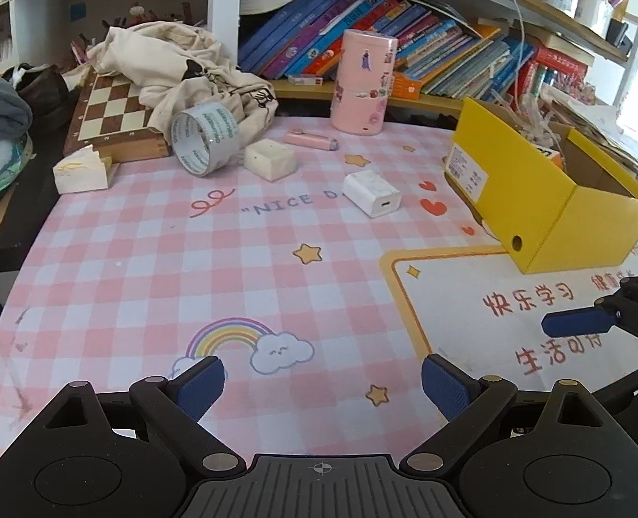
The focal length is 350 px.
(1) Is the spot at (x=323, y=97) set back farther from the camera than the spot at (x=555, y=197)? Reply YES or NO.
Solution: YES
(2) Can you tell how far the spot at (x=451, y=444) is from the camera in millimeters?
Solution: 63 millimeters
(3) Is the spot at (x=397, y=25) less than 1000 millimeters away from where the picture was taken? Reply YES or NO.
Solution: YES
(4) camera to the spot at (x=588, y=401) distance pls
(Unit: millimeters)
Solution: 68 millimeters
